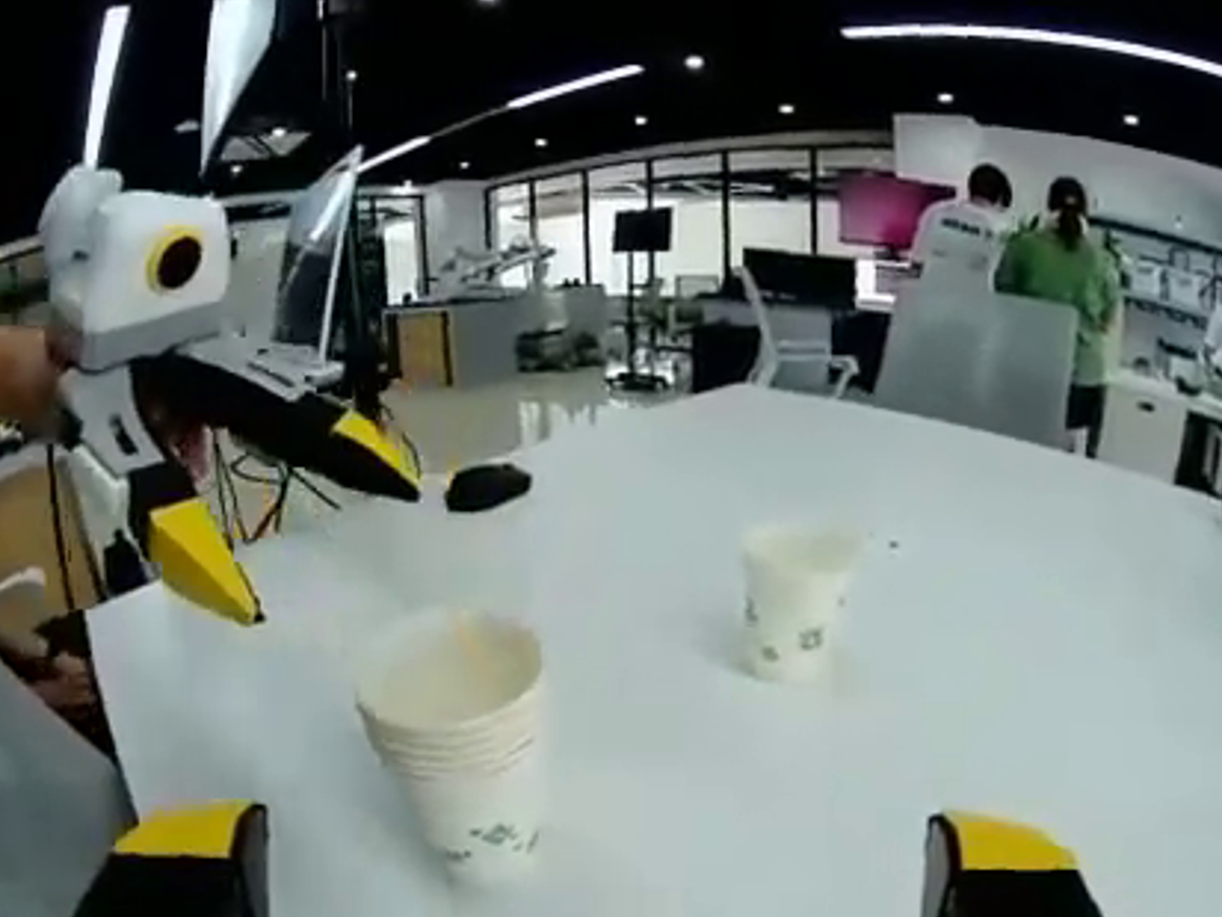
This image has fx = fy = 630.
If this photo were flipped vertically, which side of the cup would the black mouse appear on, left or right? Format: JSON
=> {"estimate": "left"}
Wedging a spacer between the black mouse and the cup, should it be placed just left or right of the black mouse in the image? Format: JSON
=> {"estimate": "right"}
